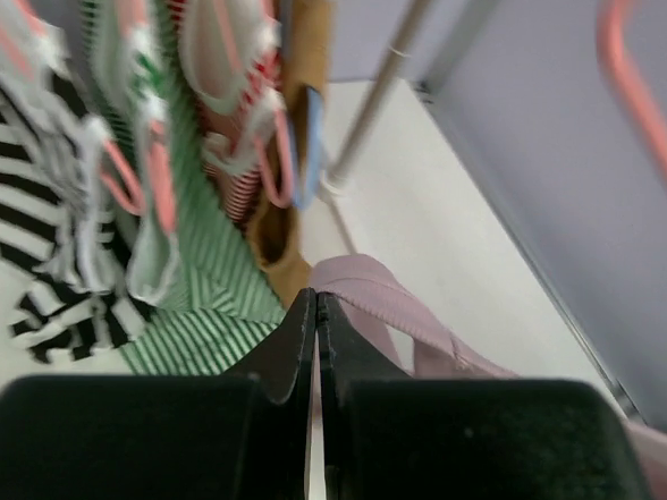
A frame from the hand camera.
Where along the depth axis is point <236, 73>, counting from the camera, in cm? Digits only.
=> 29.4
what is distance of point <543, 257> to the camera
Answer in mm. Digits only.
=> 775
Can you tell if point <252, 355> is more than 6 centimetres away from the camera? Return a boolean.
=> true
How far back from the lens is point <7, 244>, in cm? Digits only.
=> 46.8
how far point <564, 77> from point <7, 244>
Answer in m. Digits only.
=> 0.783
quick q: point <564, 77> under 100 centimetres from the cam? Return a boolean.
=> true
